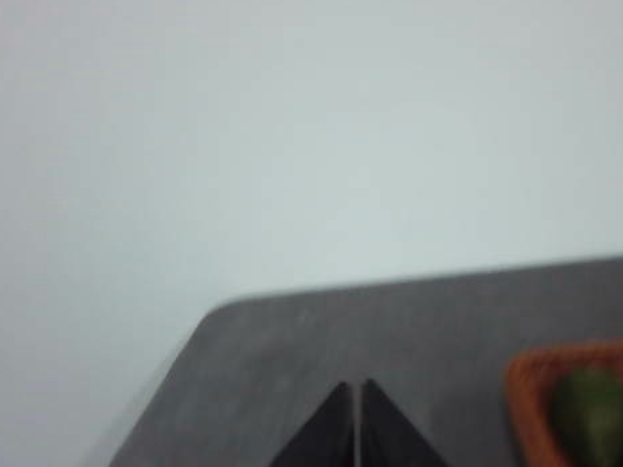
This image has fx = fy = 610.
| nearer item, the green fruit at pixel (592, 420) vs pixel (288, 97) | The green fruit at pixel (592, 420) |
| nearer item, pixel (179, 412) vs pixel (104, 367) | Pixel (179, 412) |
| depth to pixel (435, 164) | 70.0 centimeters |
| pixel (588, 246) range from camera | 71.6 centimeters |
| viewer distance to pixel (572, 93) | 65.6 centimeters |
